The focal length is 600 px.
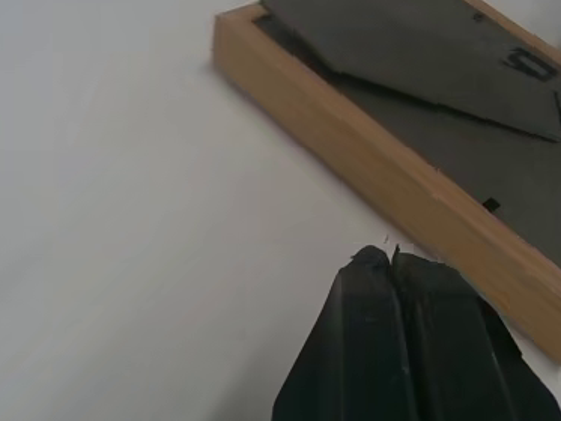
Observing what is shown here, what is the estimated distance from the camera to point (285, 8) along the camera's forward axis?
7.94 inches

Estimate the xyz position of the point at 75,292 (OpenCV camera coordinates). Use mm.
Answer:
(-53, 22, 160)

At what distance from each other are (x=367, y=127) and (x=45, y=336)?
10.7 cm

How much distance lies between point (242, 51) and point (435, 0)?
9.3cm

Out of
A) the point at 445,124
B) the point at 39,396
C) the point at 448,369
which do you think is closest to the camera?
the point at 448,369

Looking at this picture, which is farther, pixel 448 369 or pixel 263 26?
pixel 263 26

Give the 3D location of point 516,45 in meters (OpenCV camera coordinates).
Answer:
(0.096, -0.067, 0.233)

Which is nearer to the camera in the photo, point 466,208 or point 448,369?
point 448,369

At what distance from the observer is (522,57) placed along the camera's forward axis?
0.747ft

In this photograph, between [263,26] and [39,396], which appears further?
[263,26]

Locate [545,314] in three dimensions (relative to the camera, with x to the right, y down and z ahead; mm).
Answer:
(74, 29, 158)

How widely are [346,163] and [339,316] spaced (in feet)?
0.410

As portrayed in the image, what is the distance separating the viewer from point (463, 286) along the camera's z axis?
3.01 inches

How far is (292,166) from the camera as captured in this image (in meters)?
0.203

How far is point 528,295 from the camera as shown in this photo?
6.27 inches

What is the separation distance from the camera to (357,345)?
0.067 metres

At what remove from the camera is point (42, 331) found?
0.499 ft

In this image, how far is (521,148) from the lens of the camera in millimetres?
190

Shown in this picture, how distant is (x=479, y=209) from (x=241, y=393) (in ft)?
0.276

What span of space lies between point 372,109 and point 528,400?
13.9cm

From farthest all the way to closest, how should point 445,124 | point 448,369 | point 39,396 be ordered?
point 445,124
point 39,396
point 448,369

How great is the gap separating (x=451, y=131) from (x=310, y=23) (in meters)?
0.060

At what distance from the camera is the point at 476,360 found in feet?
0.209
